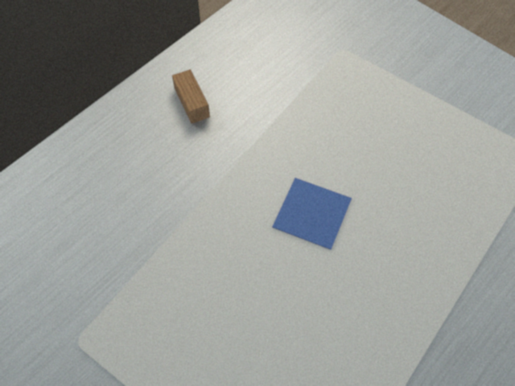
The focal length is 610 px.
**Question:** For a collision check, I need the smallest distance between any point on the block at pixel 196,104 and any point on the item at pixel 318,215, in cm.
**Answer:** 11.4

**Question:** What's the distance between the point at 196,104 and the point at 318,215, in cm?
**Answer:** 16.9

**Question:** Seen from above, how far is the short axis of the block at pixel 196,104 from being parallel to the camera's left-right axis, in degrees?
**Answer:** 24

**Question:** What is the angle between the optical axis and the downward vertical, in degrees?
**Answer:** 30

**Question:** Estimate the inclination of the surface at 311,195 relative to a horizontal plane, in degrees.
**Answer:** 0

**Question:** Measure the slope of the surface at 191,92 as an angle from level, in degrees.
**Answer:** 0

